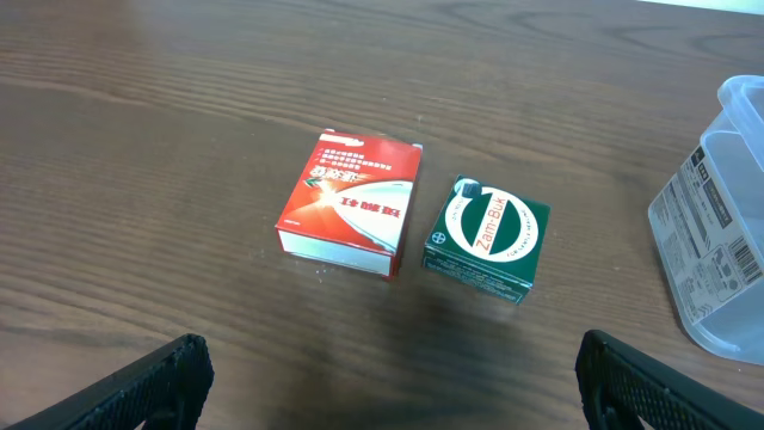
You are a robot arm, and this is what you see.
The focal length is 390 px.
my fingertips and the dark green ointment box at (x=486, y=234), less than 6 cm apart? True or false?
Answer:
False.
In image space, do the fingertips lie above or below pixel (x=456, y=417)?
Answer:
Above.
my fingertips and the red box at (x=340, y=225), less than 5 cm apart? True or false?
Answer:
False.
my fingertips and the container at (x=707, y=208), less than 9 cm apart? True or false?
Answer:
False.
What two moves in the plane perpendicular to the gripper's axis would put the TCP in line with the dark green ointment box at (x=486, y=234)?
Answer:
6.0 cm right / 3.7 cm down.
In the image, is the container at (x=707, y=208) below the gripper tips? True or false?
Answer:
False.
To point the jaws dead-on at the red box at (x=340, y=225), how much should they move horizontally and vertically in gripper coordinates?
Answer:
2.5 cm left / 3.1 cm down.
